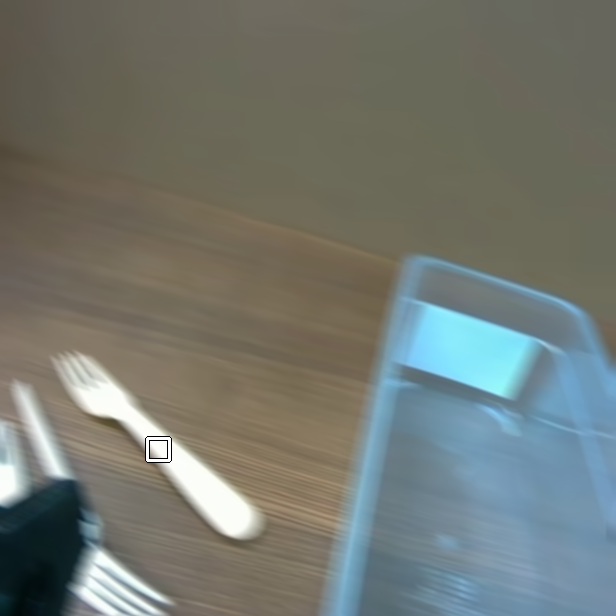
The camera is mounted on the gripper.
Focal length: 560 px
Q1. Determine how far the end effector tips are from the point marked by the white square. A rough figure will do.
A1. 24 centimetres

